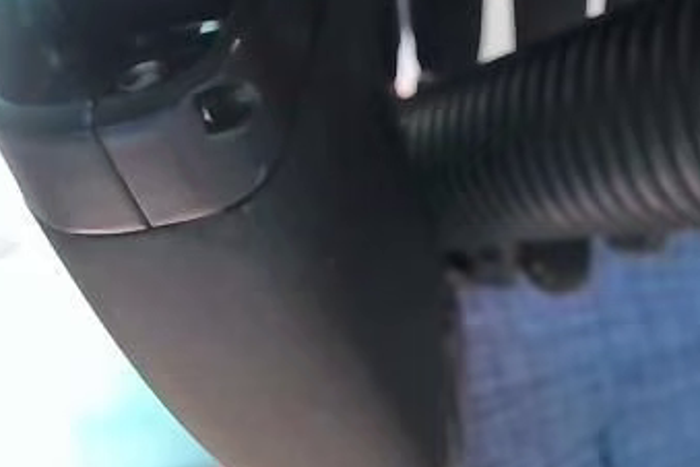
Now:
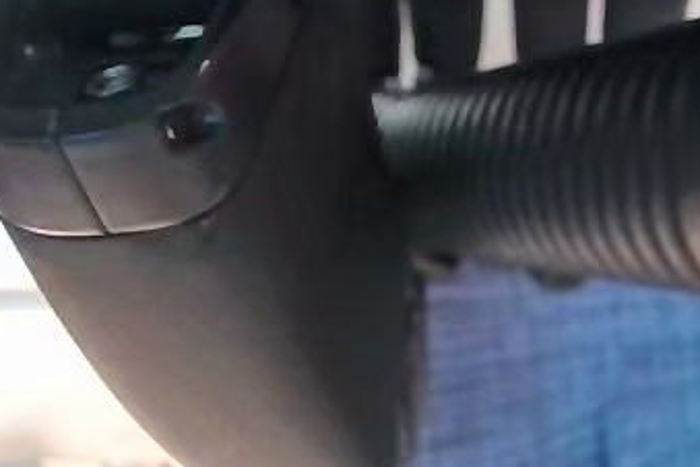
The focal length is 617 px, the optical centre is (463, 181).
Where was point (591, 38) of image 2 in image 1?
hidden
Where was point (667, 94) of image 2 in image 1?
on the gripper
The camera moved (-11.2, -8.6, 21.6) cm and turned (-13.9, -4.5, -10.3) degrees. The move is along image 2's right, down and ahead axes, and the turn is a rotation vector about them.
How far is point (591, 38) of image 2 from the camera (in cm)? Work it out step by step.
In image 1: hidden, so can't triangulate
Depth ~ 13.2 cm
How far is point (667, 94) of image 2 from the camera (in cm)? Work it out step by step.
In image 1: it moves with the camera, so can't triangulate
Depth ~ 7.5 cm
